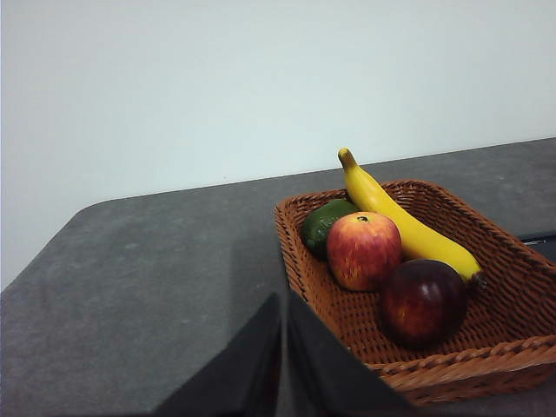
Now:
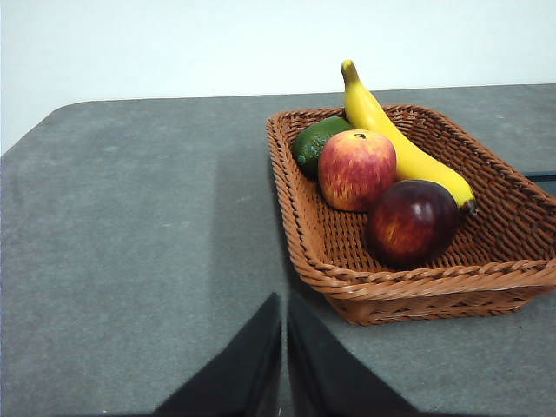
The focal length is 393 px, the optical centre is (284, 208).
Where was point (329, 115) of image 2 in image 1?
[333, 197]
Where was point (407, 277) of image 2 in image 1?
[420, 366]
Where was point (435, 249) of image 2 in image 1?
[450, 326]
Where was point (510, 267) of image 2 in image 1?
[521, 345]
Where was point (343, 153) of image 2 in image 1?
[348, 237]
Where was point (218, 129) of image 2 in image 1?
[230, 216]
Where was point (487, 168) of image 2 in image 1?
[490, 238]
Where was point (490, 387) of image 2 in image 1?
out of view
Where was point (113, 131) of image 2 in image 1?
[133, 228]
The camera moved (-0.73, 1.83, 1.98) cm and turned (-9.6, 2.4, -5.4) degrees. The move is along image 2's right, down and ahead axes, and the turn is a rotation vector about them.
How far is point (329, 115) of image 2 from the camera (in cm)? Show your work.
Same point in image 1: (333, 197)
Lens distortion: small
Corrected for the turn = (333, 197) rotated by (9.6, -2.4, 5.4) degrees = (321, 134)
Shift in y = 134 - 115 = 19 px
Pixels from centre = 134 - 208 = -74 px
Depth = (focal length · move down - pixels from centre · move ahead) / shift = (393 · 1.83 - (-74) · 1.98) / 19 = (719.19 - (-146.52)) / 19 = 865.71 / 19 = 45.6 cm
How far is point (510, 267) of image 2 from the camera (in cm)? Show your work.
Same point in image 1: (521, 345)
Lens distortion: small
Corrected for the turn = (521, 345) rotated by (9.6, -2.4, 5.4) degrees = (479, 292)
Shift in x = 479 - 510 = -31 px
Pixels from centre = 479 - 284 = 195 px
Depth = (focal length · move right - pixels from centre · move ahead) / shift = (393 · (-0.73) - 195 · 1.98) / (-31) = (-286.89 - 386.1) / (-31) = -672.99 / (-31) = 21.7 cm
